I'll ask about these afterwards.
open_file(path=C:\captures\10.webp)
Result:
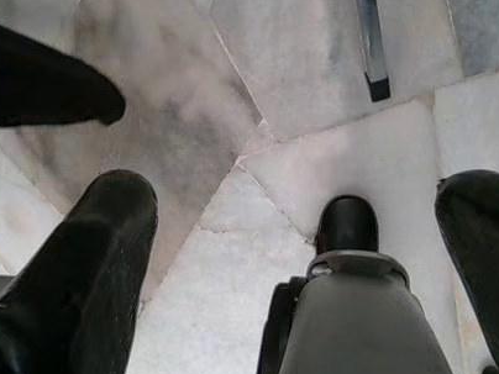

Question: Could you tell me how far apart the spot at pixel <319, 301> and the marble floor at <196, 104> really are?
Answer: Roughly 442 millimetres

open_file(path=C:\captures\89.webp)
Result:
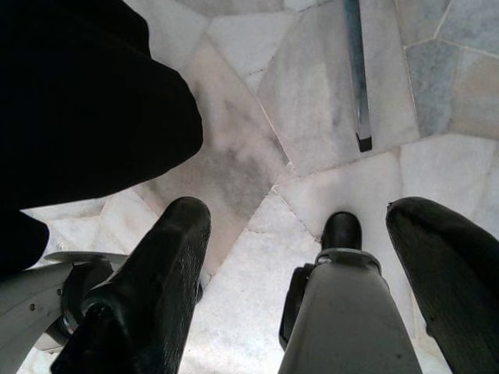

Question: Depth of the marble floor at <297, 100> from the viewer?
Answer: Roughly 625 millimetres

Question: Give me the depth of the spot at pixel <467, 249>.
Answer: Roughly 68 millimetres

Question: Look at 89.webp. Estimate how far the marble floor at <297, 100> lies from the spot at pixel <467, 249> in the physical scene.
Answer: Roughly 587 millimetres

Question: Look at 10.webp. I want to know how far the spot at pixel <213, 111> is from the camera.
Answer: Roughly 648 millimetres

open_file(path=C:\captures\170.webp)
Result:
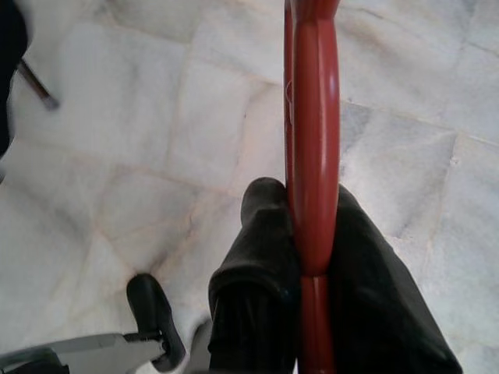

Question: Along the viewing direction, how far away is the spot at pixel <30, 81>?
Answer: Roughly 652 millimetres

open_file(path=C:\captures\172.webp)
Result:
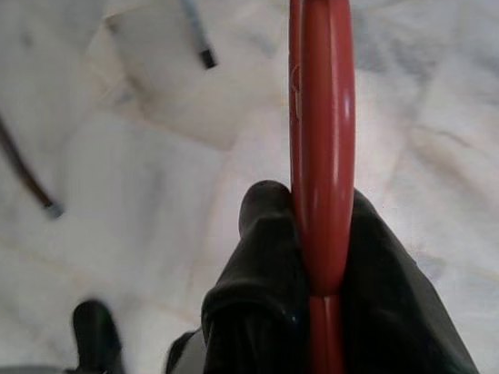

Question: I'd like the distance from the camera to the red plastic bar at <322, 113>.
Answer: Roughly 59 millimetres

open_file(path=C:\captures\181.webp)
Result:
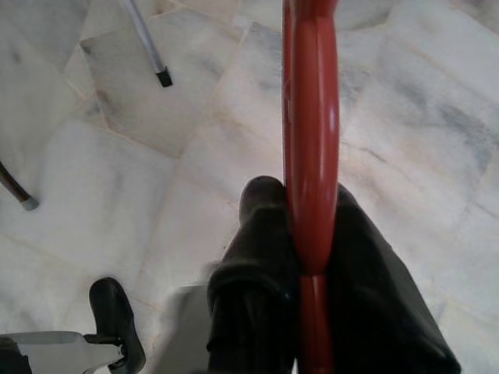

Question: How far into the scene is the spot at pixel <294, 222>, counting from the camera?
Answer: Roughly 61 millimetres

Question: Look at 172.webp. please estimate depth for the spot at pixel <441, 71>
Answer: Roughly 637 millimetres

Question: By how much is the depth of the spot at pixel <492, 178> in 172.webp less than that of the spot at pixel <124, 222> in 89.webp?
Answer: 128 millimetres

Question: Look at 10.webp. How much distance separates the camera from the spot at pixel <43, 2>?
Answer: Roughly 682 millimetres

